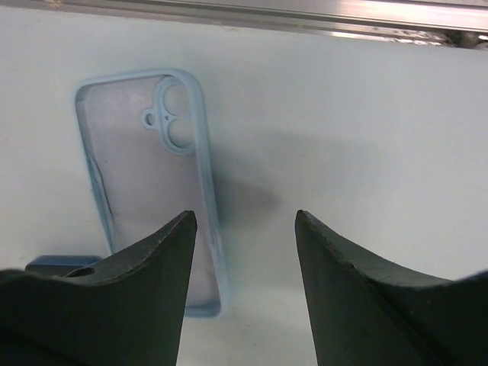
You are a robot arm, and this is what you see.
1. Are the jaws nearer the case at x=145, y=168 or the metal rail at x=305, y=19?
(a) the case
(b) the metal rail
(a)
